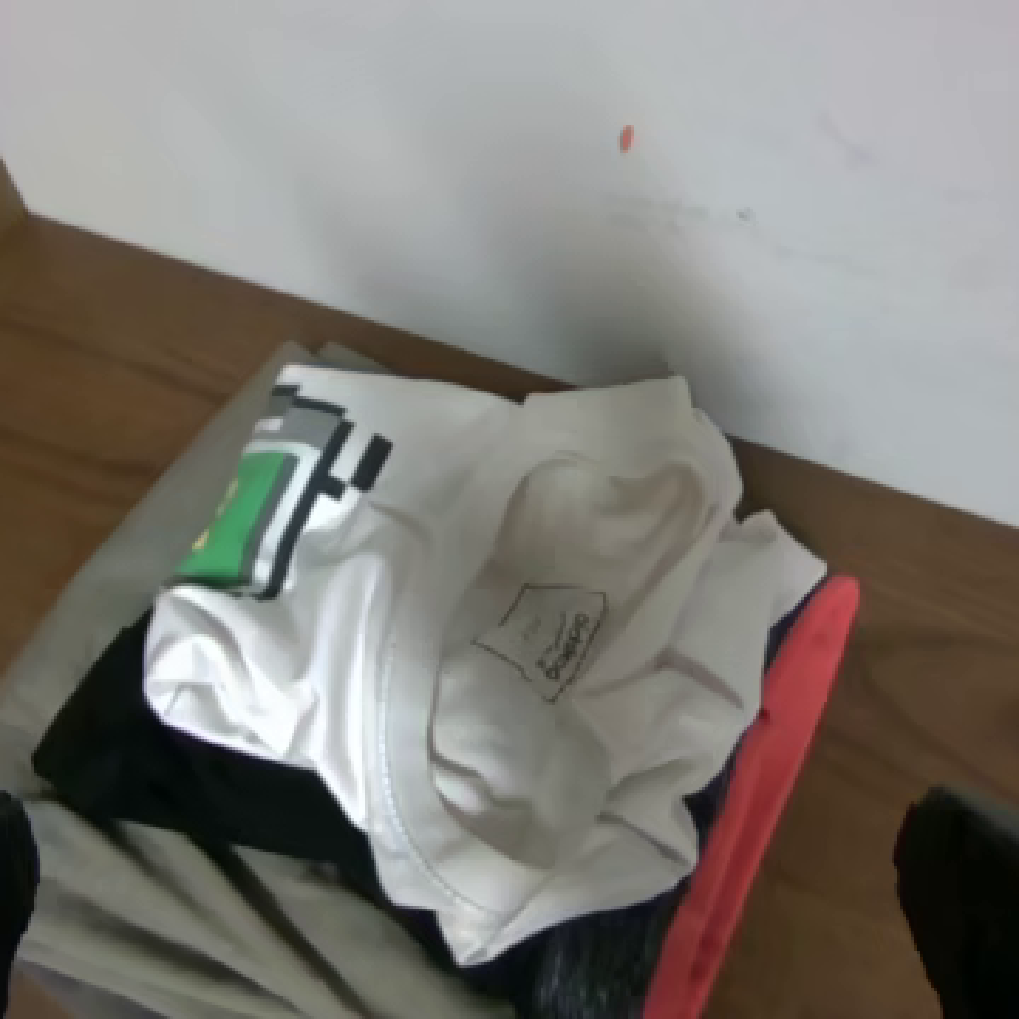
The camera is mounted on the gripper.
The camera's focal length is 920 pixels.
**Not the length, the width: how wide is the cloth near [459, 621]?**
21.8cm

